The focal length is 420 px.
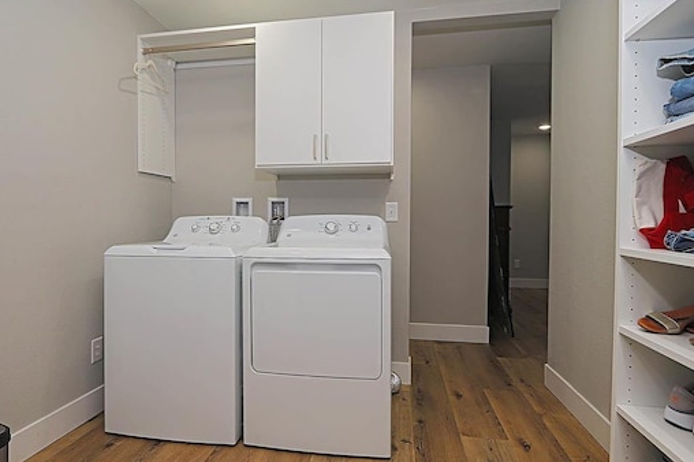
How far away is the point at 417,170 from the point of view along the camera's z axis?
12.4ft

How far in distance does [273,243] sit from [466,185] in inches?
80.5

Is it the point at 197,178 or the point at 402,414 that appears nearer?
the point at 402,414

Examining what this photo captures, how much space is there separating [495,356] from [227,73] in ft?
9.36

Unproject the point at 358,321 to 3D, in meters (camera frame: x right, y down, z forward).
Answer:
(0.05, 0.39, 1.82)

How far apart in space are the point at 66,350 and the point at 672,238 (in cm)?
243

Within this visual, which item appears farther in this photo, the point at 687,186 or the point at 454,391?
the point at 454,391

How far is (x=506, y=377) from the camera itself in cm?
285

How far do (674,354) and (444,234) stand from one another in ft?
8.80

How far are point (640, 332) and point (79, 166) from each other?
2.38 meters

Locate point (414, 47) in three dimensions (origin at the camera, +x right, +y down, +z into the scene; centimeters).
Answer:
(51, -139, 324)

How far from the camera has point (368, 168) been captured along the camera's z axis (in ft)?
7.71

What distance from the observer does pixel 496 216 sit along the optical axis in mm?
4660

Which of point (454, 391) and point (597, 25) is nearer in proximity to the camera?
point (597, 25)

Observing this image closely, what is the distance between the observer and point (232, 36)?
2469mm

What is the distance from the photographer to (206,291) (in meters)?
1.89

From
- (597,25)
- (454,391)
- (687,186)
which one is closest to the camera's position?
(687,186)

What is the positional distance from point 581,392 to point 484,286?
156 cm

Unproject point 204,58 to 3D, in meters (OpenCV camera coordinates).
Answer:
(-0.95, -1.14, 2.75)

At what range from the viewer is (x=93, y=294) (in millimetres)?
2148

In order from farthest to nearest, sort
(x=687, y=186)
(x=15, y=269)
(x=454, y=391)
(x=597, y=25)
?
1. (x=454, y=391)
2. (x=597, y=25)
3. (x=15, y=269)
4. (x=687, y=186)

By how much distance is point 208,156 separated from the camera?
2.83 meters

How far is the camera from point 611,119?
191 cm
